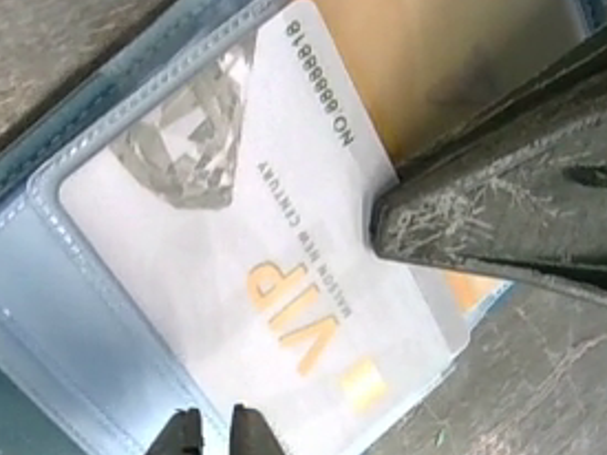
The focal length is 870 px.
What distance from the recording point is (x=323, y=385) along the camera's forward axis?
0.570 ft

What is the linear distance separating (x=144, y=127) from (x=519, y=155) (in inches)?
2.53

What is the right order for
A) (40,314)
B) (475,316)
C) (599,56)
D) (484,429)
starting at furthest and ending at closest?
(484,429)
(475,316)
(599,56)
(40,314)

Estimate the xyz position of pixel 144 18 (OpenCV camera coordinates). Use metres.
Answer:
(-0.027, -0.034, 0.146)

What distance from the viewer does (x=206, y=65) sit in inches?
5.59

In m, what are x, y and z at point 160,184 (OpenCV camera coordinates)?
(-0.024, -0.007, 0.143)

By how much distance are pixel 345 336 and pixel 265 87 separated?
2.11 inches

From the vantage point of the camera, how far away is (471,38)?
0.176 m

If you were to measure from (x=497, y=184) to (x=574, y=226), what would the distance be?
1.8 centimetres

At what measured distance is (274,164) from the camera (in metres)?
0.154

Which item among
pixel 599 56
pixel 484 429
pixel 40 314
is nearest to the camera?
pixel 40 314

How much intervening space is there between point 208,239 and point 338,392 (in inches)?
1.85

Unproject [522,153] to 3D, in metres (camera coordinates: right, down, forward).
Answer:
(0.037, -0.012, 0.154)

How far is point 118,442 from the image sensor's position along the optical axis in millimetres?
151

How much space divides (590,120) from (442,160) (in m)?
0.027

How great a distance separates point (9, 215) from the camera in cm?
13.0

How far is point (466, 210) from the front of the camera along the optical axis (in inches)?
6.34

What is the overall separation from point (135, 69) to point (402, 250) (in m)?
0.061

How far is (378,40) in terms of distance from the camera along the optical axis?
16.4cm

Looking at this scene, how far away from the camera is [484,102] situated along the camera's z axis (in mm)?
183

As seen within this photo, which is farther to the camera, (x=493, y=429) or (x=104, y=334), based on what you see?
(x=493, y=429)

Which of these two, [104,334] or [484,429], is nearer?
[104,334]
